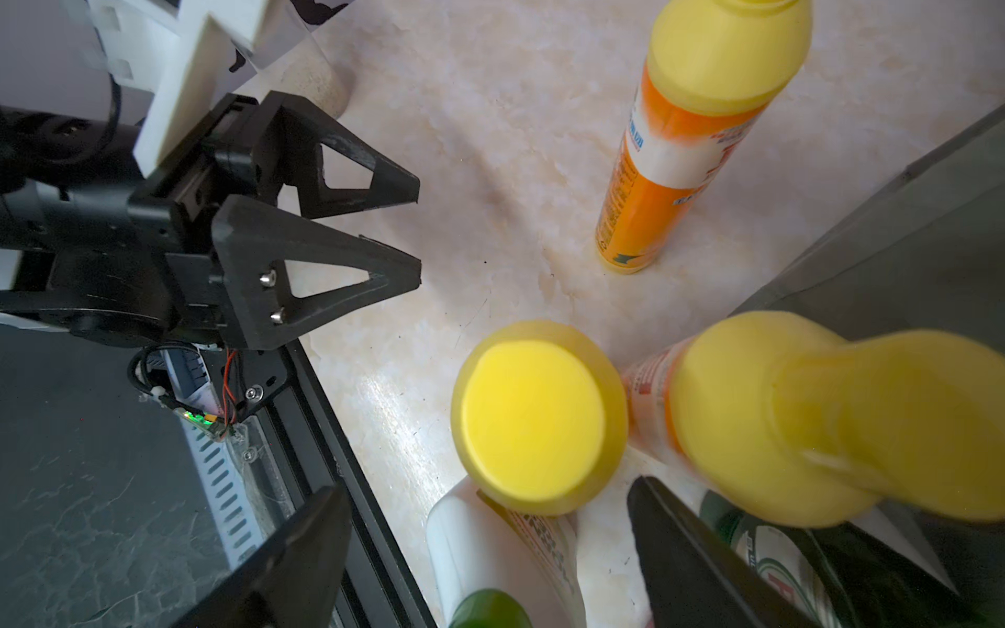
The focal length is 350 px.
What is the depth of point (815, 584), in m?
0.154
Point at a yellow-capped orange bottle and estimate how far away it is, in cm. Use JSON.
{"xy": [727, 48], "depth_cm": 11.9}
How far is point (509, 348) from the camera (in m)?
0.101
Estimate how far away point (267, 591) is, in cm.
6.3
